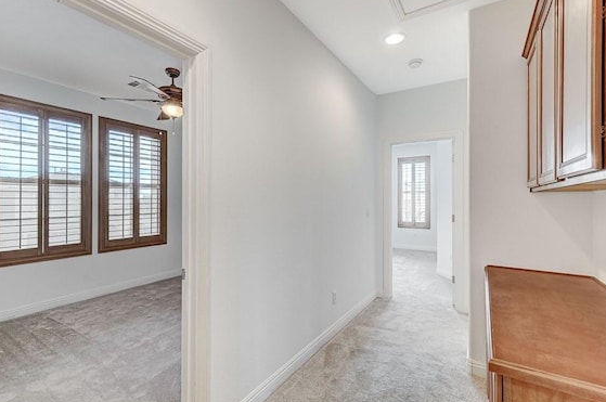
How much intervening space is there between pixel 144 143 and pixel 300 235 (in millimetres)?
3713

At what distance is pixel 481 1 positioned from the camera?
6.83 ft

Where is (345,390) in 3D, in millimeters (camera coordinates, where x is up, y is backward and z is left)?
(-1344, -2026, -302)

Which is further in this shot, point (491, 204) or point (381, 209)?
point (381, 209)

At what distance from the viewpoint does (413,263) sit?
6091 mm

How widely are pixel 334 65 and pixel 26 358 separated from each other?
3857 millimetres

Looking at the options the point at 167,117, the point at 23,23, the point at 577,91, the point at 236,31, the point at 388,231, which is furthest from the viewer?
the point at 388,231

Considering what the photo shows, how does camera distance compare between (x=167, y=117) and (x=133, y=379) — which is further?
(x=167, y=117)

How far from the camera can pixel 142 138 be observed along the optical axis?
4746 mm

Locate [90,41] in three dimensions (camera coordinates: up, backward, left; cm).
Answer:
(151, -279, 201)

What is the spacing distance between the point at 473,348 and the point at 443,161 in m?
3.94

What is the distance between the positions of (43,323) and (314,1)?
4.23 meters

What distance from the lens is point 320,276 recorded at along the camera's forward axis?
2.67 meters

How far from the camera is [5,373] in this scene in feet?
7.52

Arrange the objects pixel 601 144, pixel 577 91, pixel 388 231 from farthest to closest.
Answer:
1. pixel 388 231
2. pixel 577 91
3. pixel 601 144

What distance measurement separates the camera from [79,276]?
3.97 meters

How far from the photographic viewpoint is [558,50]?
3.67ft

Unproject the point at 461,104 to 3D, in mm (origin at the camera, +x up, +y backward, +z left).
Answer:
(1160, -3427, -1912)

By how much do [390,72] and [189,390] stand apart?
3.42 meters

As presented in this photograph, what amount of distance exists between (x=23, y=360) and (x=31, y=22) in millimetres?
2842

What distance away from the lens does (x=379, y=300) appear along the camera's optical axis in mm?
3834

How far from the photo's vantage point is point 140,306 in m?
3.76

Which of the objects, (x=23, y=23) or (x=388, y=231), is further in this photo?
(x=388, y=231)
